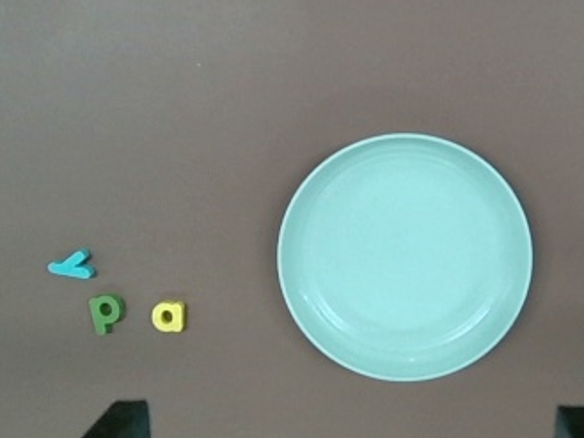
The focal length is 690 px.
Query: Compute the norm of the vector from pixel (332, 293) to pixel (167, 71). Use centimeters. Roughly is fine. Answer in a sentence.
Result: Pixel (167, 71) lies at a distance from pixel (332, 293) of about 22 centimeters.
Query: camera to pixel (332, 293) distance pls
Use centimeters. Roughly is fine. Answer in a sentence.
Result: Pixel (332, 293) appears at a camera distance of 57 centimeters.
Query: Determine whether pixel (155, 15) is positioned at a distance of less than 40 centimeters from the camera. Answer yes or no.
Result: No.
